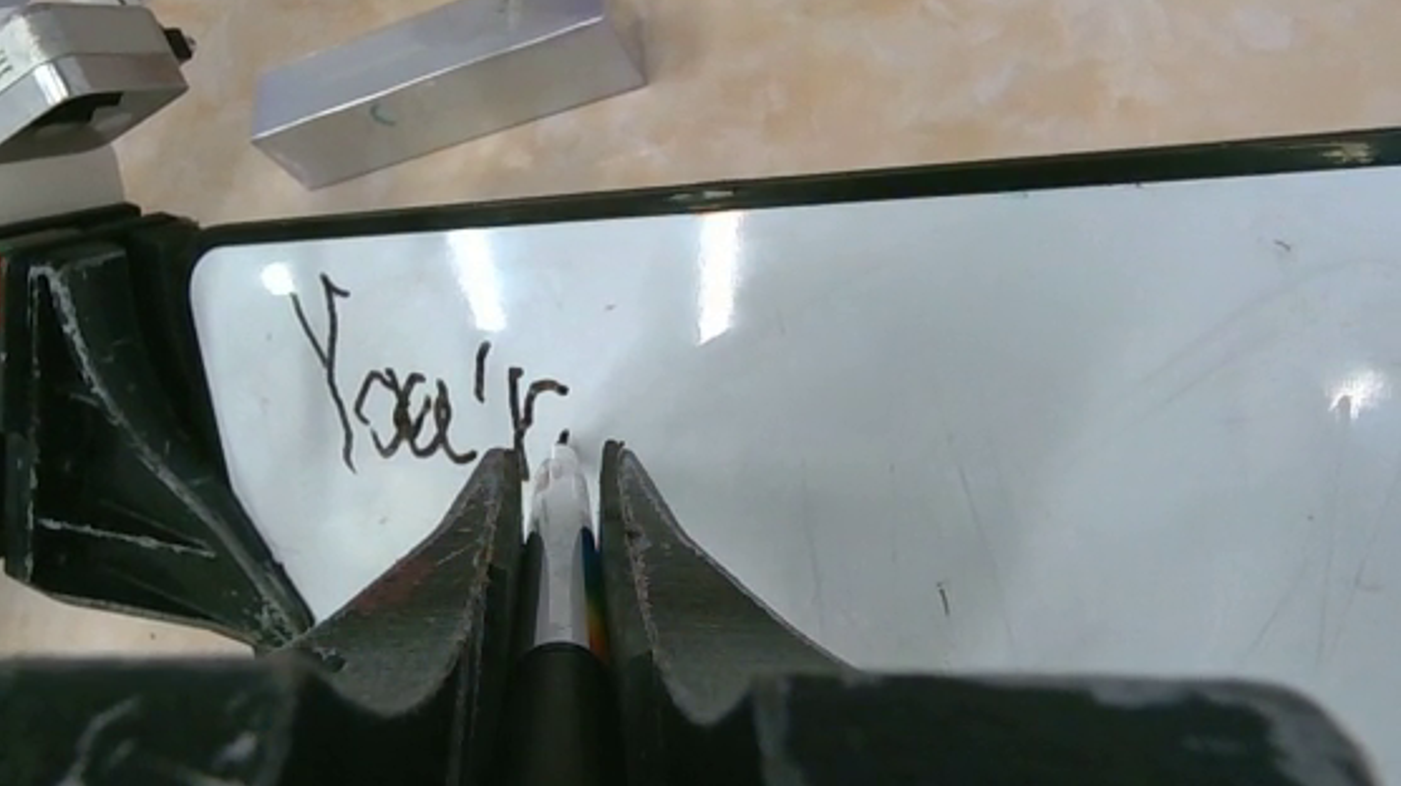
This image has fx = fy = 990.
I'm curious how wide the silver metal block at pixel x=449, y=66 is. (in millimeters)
55 mm

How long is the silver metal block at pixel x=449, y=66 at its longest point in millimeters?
169 mm

